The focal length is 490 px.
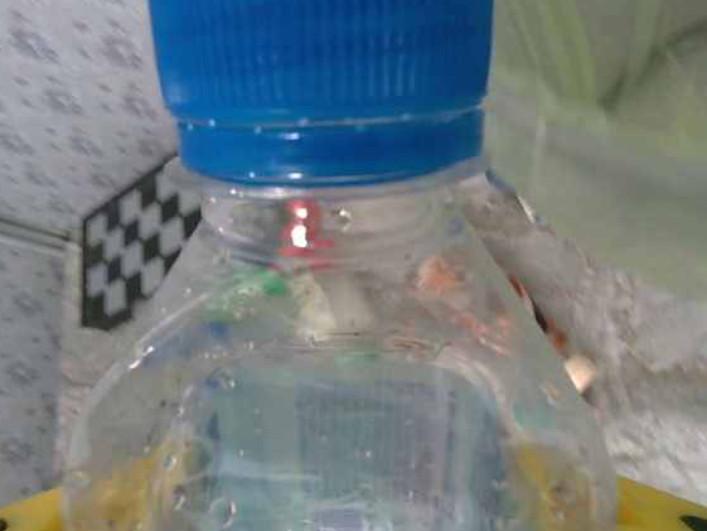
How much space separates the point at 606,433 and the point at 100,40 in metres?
0.602

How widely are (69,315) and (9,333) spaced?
0.316 feet

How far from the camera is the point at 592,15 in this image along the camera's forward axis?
0.325 metres

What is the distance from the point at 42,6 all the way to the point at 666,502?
60.4 cm

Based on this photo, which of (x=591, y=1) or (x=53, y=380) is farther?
(x=53, y=380)

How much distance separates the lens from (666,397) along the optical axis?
34.4 cm

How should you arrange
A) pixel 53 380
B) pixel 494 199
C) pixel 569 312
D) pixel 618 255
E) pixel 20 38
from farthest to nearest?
pixel 53 380 → pixel 20 38 → pixel 494 199 → pixel 569 312 → pixel 618 255

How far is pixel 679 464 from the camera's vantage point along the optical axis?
33.1 cm

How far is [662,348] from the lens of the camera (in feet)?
1.157

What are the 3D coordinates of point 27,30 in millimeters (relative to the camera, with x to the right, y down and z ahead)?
(-333, -239, 492)

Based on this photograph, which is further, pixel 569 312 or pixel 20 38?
pixel 20 38

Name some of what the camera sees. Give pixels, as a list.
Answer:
- blue cap [323,63]
- clear plastic bottle [334,392]

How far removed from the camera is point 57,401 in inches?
30.86

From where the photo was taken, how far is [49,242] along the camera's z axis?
84.4cm

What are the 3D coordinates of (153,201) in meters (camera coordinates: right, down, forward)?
(-0.268, -0.086, 0.649)

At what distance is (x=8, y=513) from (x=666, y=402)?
1.277ft

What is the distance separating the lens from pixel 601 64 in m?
0.370

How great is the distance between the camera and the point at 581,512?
0.072m
